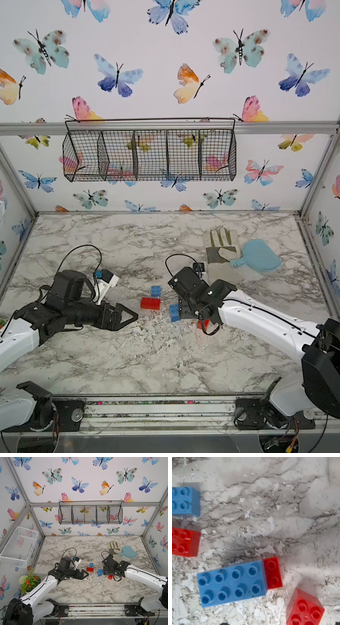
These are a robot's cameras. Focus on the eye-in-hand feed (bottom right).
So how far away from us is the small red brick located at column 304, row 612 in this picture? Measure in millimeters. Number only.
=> 157
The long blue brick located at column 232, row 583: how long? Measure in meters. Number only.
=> 0.065
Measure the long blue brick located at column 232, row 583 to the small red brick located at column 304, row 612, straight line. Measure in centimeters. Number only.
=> 7.8
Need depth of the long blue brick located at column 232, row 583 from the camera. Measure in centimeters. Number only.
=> 14.5
